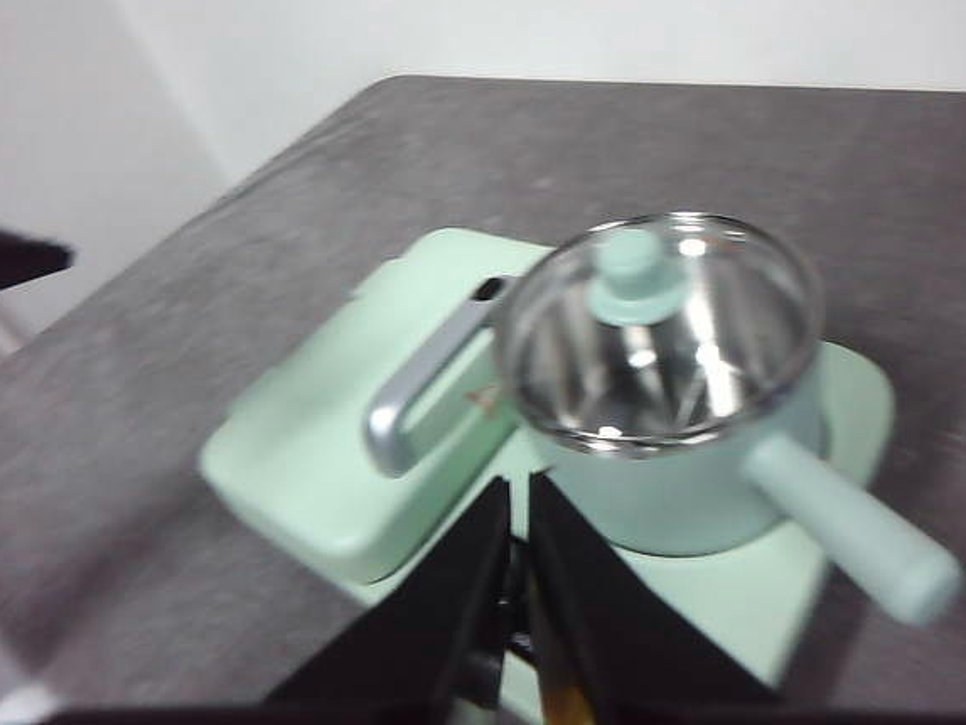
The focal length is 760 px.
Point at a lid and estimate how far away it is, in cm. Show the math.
Position in the image: (654, 332)
Edges: (501, 374), (819, 288)
Span in the image = √((819 - 501)² + (374 - 288)²) = 329 px
True span ≈ 15.2 cm
Distance from the camera = focal length × true span / span in the image = 760 × 15.2 / 329 = 35.1 cm
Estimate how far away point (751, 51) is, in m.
0.77
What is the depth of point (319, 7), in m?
1.10
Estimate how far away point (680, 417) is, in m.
0.36
